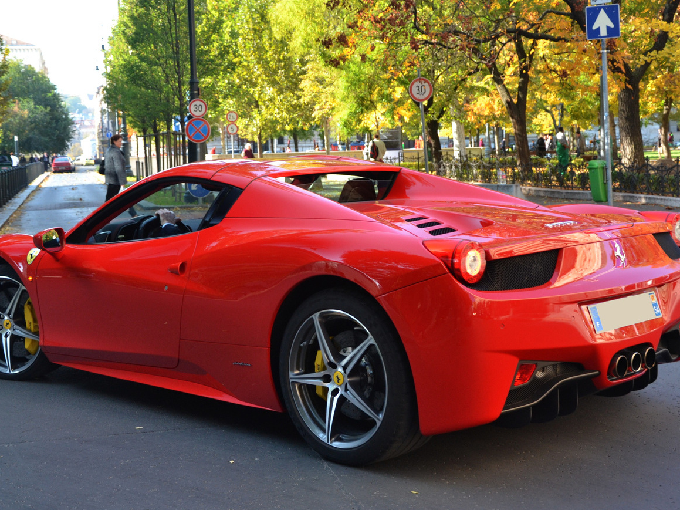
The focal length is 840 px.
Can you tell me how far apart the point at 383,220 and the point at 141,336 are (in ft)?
5.16

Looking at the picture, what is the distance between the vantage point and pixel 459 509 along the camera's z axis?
316cm

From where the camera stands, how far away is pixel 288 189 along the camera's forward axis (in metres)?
3.96

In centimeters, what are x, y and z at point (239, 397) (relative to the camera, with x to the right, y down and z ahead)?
(-48, 68, 402)

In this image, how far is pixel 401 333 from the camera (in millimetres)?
3287

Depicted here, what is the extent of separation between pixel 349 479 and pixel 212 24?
32.7 meters

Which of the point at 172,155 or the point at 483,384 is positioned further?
the point at 172,155

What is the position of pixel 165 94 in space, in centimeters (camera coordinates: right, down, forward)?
(-669, -615, 3219)

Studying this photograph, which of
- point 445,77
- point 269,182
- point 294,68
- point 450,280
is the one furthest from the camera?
point 294,68

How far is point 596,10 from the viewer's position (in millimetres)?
12761

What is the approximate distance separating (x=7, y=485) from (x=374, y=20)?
59.0ft

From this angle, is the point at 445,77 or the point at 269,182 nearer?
the point at 269,182

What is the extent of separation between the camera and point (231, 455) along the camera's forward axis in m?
3.84

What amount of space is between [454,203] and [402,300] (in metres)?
1.20

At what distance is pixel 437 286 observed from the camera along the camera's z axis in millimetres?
3183

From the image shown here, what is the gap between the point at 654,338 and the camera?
11.8ft

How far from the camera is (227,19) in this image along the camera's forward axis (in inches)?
1878

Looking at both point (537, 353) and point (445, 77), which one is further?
point (445, 77)

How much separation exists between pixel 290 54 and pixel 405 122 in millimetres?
7687

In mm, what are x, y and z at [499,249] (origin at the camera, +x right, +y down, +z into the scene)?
(616, -23, 3267)

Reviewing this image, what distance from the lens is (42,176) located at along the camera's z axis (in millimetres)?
62433

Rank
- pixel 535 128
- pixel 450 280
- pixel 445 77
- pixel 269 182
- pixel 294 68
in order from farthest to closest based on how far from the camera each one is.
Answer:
pixel 535 128, pixel 294 68, pixel 445 77, pixel 269 182, pixel 450 280

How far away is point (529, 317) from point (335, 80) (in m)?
35.7
